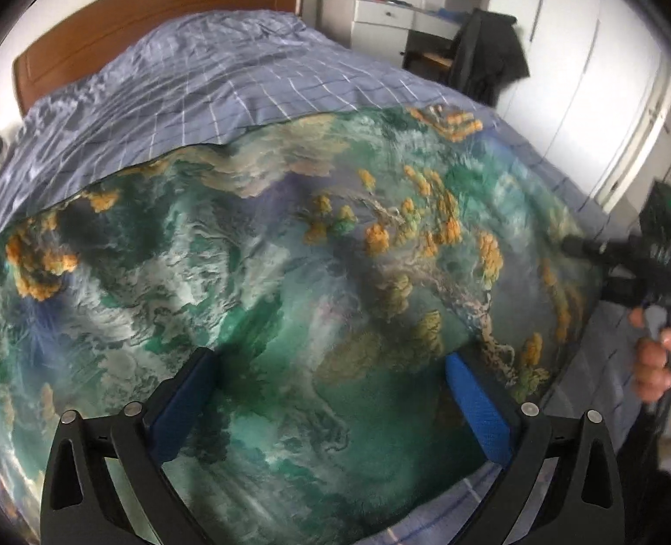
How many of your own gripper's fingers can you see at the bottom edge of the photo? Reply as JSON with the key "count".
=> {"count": 2}
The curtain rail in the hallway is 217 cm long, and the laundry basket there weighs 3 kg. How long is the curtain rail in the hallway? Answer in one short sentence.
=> The curtain rail in the hallway is 217 cm long.
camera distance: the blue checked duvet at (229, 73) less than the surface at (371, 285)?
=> nope
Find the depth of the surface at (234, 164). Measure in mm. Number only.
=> 175
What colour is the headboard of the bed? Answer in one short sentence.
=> The headboard is brown.
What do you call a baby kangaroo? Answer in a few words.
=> A joey
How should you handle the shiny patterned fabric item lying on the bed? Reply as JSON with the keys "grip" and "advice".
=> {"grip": "gentle but secure", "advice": "Pinch a fold of the smooth fabric and lift slowly so it does not slip or snag."}
